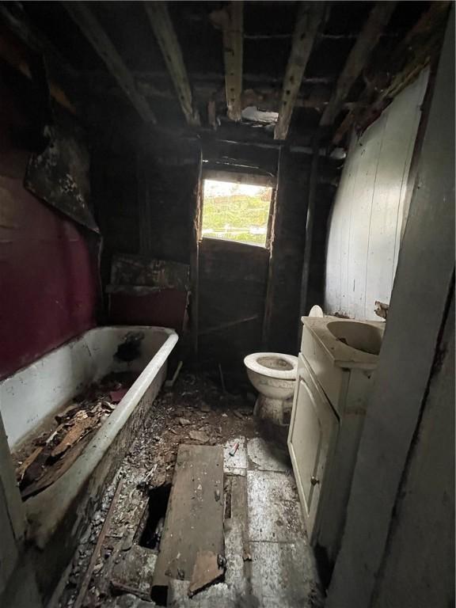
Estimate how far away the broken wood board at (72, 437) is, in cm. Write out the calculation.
Edge pixels: (91, 416), (50, 458)
Real size ≈ 37.2 cm
Size in the image = √((91 - 50)² + (458 - 416)²) = 59 px
Focal length ≈ 250 px
Distance = focal length × real size / size in the image = 250 × 37.2 / 59 = 157.6 cm
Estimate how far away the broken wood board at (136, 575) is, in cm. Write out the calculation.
Edge pixels: (137, 545), (129, 593)
Real size ≈ 20.9 cm
Size in the image = √((137 - 129)² + (593 - 545)²) = 49 px
Distance = focal length × real size / size in the image = 250 × 20.9 / 49 = 106.6 cm
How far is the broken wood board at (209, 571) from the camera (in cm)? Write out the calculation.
Edge pixels: (203, 552), (191, 596)
Real size ≈ 19.5 cm
Size in the image = √((203 - 191)² + (596 - 552)²) = 46 px
Distance = focal length × real size / size in the image = 250 × 19.5 / 46 = 106.0 cm
